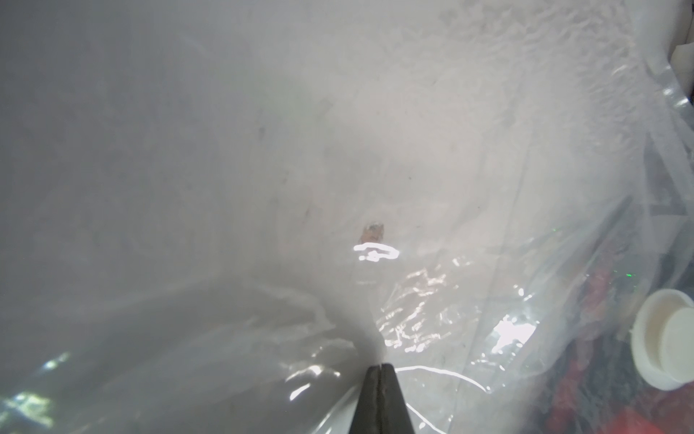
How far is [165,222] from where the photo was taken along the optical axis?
0.054m

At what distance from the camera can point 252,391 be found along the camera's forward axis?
8.5 centimetres

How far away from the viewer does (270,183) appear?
63 millimetres

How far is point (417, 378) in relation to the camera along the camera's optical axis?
12.3cm

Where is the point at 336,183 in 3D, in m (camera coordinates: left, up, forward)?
(0.004, 0.009, 0.070)

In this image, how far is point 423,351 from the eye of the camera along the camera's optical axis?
12.0 centimetres

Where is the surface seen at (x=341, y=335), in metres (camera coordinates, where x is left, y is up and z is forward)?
(0.004, -0.044, 0.096)

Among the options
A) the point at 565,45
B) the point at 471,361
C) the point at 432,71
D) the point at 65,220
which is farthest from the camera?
the point at 471,361

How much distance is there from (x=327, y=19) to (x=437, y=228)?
0.244 ft

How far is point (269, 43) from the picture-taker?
5.7 cm

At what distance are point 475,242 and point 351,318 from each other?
6.3 cm

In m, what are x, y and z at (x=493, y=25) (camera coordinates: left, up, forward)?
(-0.047, 0.059, 0.080)

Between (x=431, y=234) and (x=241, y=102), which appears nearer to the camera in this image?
(x=241, y=102)

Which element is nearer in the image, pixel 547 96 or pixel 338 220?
pixel 338 220

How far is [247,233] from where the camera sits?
0.207 feet

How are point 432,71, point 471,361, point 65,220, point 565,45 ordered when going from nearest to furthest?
point 65,220, point 432,71, point 565,45, point 471,361

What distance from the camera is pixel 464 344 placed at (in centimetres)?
13.1

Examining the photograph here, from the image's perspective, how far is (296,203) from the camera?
0.219ft

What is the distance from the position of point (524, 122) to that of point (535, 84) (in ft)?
0.044

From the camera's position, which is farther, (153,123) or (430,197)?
(430,197)

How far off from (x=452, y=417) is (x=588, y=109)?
16.7cm

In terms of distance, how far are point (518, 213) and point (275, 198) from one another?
0.111 m

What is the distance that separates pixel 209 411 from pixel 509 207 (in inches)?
5.42
